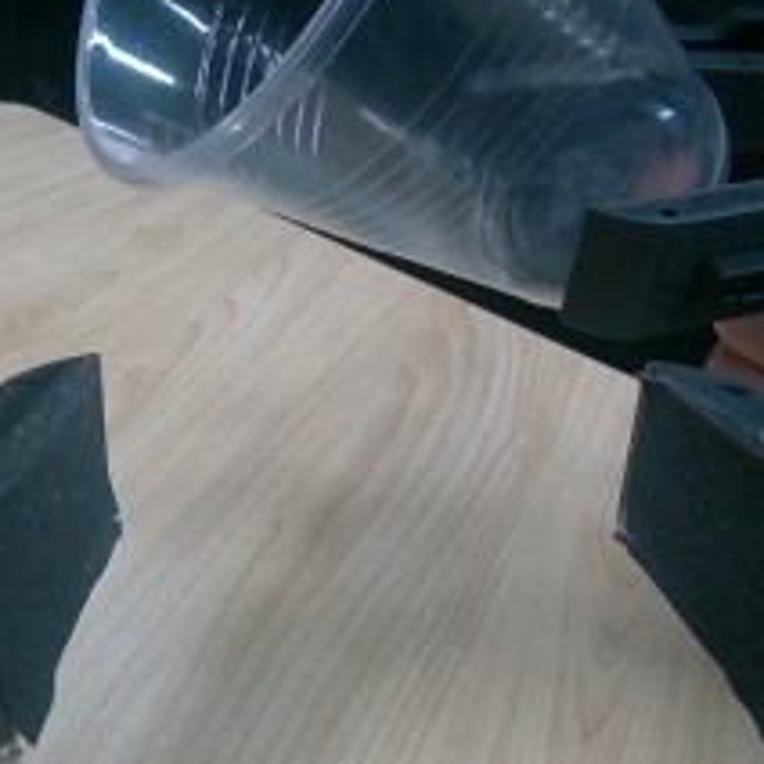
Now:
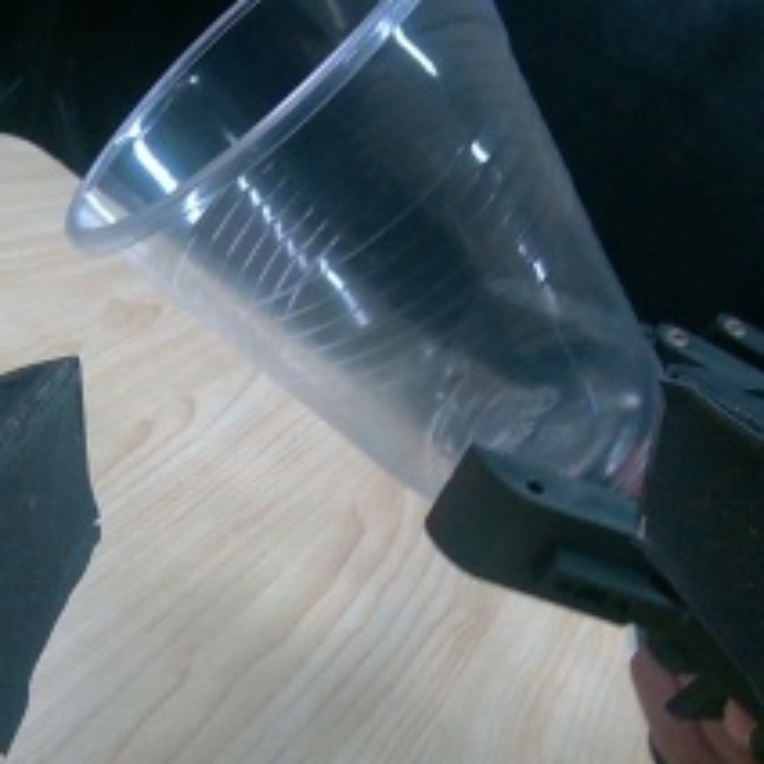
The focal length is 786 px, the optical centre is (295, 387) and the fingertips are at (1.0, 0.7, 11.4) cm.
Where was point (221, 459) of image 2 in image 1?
[271, 344]
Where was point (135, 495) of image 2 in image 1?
[198, 387]
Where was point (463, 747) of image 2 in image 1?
[546, 546]
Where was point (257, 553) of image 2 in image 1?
[315, 425]
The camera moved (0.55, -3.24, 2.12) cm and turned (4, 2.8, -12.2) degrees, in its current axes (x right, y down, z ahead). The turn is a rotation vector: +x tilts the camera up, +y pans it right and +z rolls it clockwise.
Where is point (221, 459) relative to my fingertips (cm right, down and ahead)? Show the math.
Match in image 1: (271, 344)
Lens distortion: small
With the camera's turn undone = (271, 344) rotated by (-4, -2.8, 12.2) degrees = (237, 390)
Disparity in y = 390 - 459 = -69 px
Pixels from centre = 390 - 387 = 3 px
Depth = (focal length * move down - pixels from centre * move ahead) / disparity = (786 * (-3.24) - 3 * 2.12) / (-69) = (-2546.64 - 6.36) / (-69) = -2553 / (-69) = 37.0 cm
Right of the camera = (x - centre x) * depth / focal length = (221 - 295) * 37.0 / 786 = -3.5 cm
Down from the camera = (y - centre y) * depth / focal length = (459 - 387) * 37.0 / 786 = 3.4 cm
Offset = (right, down, depth) - fingertips = (-3.5, 3.4, 37.0) - (1.0, 0.7, 11.4) = (-4.5, 2.7, 25.6) cm
Would the fingertips close on that exact spot? no
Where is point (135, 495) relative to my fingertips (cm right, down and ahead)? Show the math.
Match in image 1: (198, 387)
Lens distortion: small
With the camera's turn undone = (198, 387) rotated by (-4, -2.8, 12.2) degrees = (155, 417)
Disparity in y = 417 - 495 = -78 px
Pixels from centre = 417 - 387 = 30 px
Depth = (focal length * move down - pixels from centre * move ahead) / disparity = (786 * (-3.24) - 30 * 2.12) / (-78) = (-2546.64 - 63.6) / (-78) = -2610.24 / (-78) = 33.5 cm
Right of the camera = (x - centre x) * depth / focal length = (135 - 295) * 33.5 / 786 = -6.8 cm
Down from the camera = (y - centre y) * depth / focal length = (495 - 387) * 33.5 / 786 = 4.6 cm
Offset = (right, down, depth) - fingertips = (-6.8, 4.6, 33.5) - (1.0, 0.7, 11.4) = (-7.8, 3.9, 22.1) cm
Would the fingertips close on that exact spot? no
